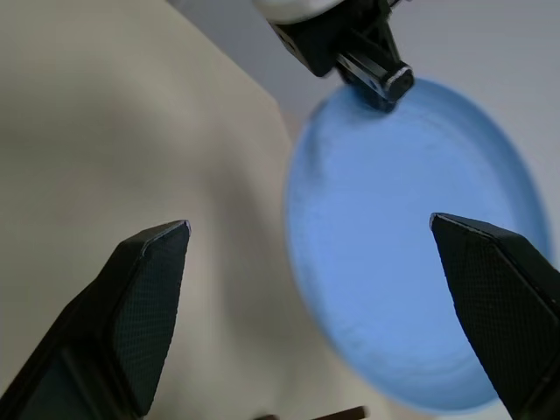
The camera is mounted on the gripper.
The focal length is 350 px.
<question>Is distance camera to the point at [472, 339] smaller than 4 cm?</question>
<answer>No</answer>
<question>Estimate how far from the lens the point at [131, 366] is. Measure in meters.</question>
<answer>0.063 m</answer>
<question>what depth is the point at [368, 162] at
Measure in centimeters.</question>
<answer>21.1 cm</answer>
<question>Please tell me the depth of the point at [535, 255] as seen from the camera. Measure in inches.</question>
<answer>2.7 in</answer>
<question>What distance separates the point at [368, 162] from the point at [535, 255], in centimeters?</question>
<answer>14.6 cm</answer>
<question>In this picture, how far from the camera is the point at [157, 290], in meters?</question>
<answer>0.076 m</answer>
